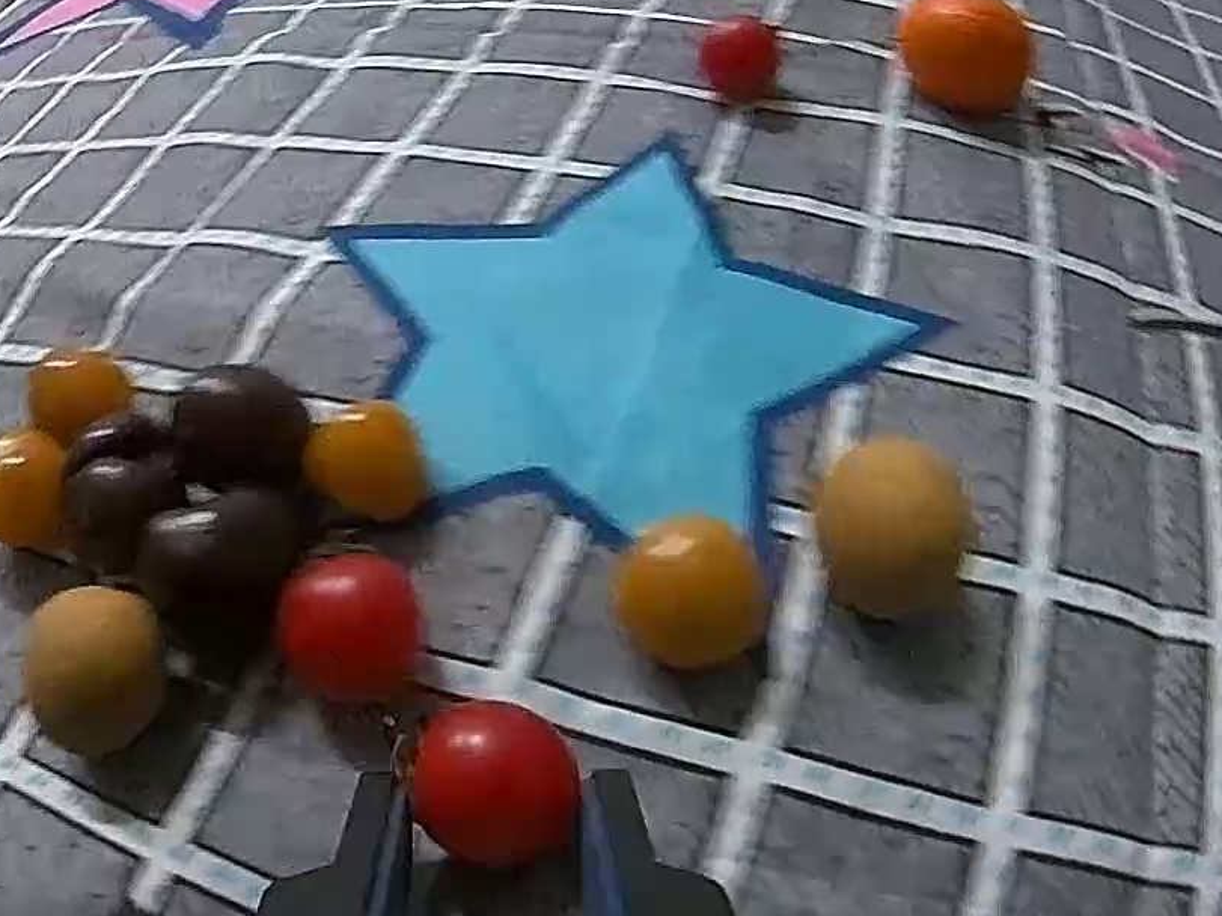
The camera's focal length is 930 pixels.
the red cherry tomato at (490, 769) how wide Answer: 2cm
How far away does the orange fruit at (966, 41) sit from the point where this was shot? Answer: 18cm
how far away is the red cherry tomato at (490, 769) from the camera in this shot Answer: 11cm
